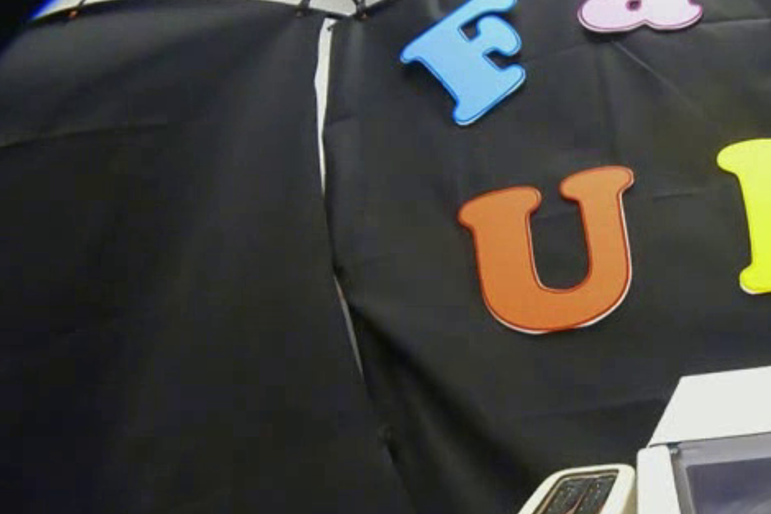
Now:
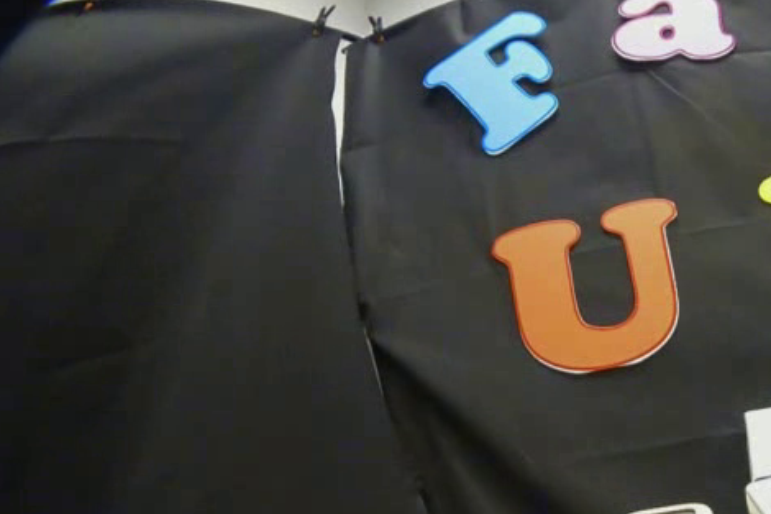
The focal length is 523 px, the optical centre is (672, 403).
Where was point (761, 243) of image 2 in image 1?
[718, 211]
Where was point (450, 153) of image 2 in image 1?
[424, 123]
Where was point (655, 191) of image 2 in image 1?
[614, 159]
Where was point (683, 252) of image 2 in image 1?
[638, 218]
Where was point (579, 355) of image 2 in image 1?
[536, 316]
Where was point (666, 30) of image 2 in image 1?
[633, 2]
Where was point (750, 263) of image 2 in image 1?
[705, 230]
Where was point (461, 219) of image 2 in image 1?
[432, 186]
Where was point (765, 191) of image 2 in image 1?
[723, 159]
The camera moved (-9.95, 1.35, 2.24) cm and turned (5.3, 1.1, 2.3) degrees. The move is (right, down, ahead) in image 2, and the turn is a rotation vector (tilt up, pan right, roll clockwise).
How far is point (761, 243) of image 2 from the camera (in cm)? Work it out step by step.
Match in image 1: (718, 211)
Lens distortion: too large to triangulate
Estimated depth ~ 80.8 cm
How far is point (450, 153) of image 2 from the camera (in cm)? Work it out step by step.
Match in image 1: (424, 123)
Lens distortion: too large to triangulate
Estimated depth ~ 78.2 cm
